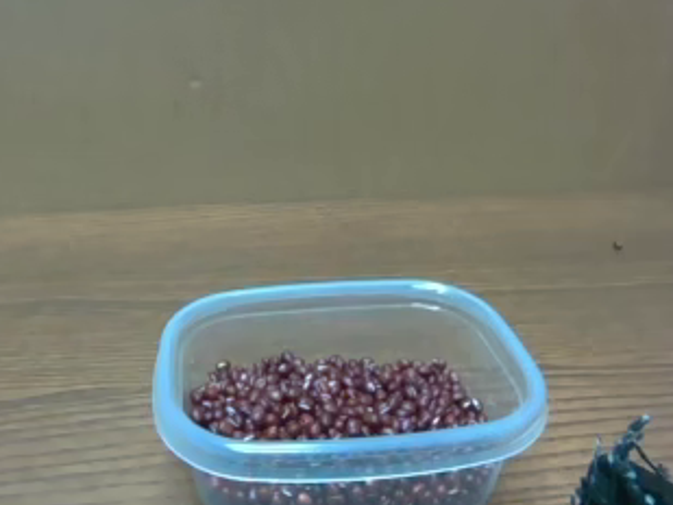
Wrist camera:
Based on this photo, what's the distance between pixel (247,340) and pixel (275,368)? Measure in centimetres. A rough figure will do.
Roughly 2 cm.
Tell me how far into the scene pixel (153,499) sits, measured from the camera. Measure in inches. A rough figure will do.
13 in from the camera.
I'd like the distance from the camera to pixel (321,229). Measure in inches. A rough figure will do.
Close to 23 in.
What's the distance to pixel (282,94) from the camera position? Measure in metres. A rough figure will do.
Its depth is about 0.59 m.
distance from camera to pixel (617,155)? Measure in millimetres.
About 676 mm.
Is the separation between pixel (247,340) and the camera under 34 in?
yep
